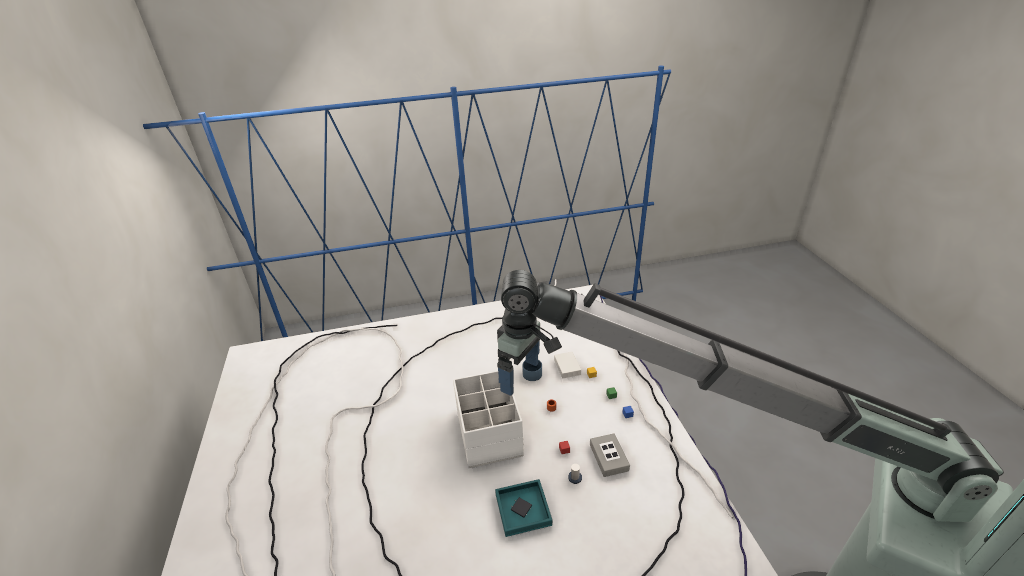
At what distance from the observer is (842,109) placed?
3361mm

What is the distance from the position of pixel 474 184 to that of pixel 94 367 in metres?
2.027

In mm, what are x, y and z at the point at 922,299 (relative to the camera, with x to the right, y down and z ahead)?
(2337, 65, 3037)

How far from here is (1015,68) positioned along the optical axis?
240.2 cm

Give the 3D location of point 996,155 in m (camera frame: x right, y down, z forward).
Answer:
(2.305, -0.630, 2.538)

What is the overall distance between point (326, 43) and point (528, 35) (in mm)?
996

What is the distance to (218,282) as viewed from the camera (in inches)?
106.39

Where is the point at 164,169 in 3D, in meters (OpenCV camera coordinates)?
(-1.501, -0.512, 2.303)

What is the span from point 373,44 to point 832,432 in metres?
2.487

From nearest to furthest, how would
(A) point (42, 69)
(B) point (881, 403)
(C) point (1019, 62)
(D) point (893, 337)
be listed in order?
1. (B) point (881, 403)
2. (A) point (42, 69)
3. (C) point (1019, 62)
4. (D) point (893, 337)

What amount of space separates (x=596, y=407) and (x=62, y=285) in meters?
1.631

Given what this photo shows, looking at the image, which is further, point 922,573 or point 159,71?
point 159,71

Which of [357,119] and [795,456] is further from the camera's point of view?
[357,119]

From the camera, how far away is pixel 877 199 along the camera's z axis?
321.9cm

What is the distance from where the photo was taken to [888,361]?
2.908 m

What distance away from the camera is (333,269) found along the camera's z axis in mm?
3229

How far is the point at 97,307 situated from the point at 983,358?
3.899m

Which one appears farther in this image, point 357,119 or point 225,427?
point 357,119

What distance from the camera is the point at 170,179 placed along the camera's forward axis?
234.6 cm

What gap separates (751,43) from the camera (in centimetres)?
303.3

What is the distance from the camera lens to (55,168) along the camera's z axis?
62.19 inches

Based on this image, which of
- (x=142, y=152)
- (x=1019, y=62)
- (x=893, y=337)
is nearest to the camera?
(x=142, y=152)

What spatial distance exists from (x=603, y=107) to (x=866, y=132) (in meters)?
1.628
